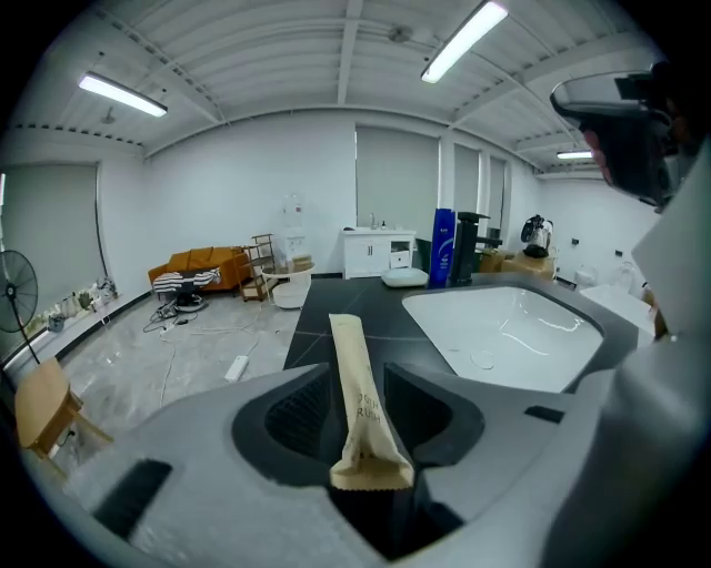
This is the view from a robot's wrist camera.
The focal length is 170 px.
What's the spatial distance between the spot at [383, 170] and the counter at [323, 306]? Give it in metres. Format: JSON
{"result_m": 2.96}
At what distance from the camera does the spot at [440, 200] appear? Give it in metres. Format: JSON
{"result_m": 2.79}
What distance separates the spot at [240, 260] from the camera? Give it in metres. Format: JSON
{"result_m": 2.25}
